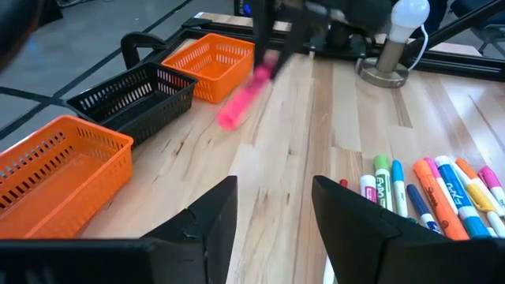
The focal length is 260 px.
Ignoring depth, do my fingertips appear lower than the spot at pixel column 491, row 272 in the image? no
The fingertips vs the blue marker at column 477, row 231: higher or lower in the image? higher
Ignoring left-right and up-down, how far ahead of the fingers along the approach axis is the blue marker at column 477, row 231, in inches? 5.1 inches
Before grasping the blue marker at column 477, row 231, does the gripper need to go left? no
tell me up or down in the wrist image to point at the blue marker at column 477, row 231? down
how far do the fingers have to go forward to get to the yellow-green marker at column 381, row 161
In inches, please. 8.6 inches
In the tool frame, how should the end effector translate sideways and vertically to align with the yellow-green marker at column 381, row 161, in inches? 6.3 inches to the right, 3.3 inches down
